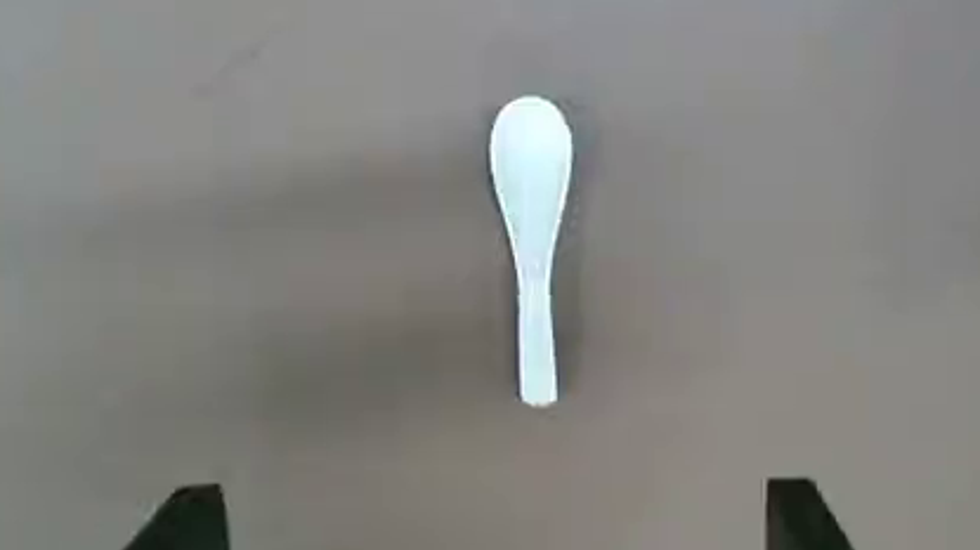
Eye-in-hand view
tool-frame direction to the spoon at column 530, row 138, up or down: up
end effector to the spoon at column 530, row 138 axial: 24.8 centimeters
